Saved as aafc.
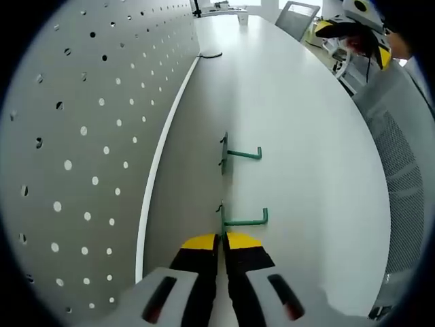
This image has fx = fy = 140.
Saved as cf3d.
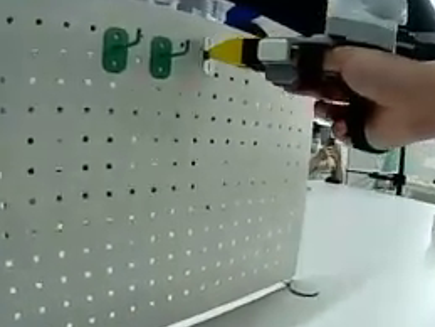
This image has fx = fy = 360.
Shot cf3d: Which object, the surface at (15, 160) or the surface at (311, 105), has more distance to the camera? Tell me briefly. The surface at (311, 105) is deeper.
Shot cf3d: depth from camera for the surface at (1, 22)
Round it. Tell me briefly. The surface at (1, 22) sits about 9 inches away.
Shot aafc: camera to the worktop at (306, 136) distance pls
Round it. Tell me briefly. Approximately 6 inches.
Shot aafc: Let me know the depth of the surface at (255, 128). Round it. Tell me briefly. 7 inches or so.
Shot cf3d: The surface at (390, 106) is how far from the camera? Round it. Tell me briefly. Depth: 10 inches.
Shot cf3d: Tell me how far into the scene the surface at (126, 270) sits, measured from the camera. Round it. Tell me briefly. It's 14 inches away.
